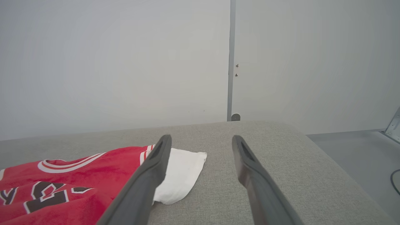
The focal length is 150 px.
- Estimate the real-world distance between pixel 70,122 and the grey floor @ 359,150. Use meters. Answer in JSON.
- {"result_m": 1.490}
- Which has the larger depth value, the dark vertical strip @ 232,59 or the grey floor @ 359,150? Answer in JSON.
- {"result": "grey floor"}
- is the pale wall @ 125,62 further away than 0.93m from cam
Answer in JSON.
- {"result": false}
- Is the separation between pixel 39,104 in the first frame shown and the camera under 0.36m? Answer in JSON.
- {"result": false}
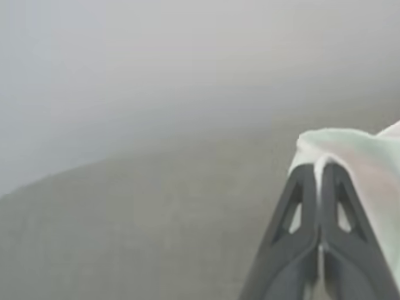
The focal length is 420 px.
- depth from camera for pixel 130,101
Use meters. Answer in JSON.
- {"result_m": 0.602}
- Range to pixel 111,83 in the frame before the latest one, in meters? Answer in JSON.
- {"result_m": 0.554}
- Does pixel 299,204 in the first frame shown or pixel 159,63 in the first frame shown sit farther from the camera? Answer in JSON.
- {"result": "pixel 159,63 in the first frame shown"}
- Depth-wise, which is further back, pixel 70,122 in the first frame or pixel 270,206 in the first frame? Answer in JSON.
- {"result": "pixel 70,122 in the first frame"}
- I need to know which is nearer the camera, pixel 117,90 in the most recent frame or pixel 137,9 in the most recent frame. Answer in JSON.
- {"result": "pixel 137,9 in the most recent frame"}
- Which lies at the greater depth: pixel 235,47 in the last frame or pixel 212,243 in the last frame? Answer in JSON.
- {"result": "pixel 235,47 in the last frame"}
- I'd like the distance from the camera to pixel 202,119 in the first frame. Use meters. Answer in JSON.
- {"result_m": 0.655}
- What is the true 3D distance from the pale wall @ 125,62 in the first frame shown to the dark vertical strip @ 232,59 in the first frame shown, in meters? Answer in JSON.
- {"result_m": 0.388}
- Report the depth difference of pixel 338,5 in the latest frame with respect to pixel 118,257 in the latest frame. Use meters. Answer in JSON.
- {"result_m": 0.104}
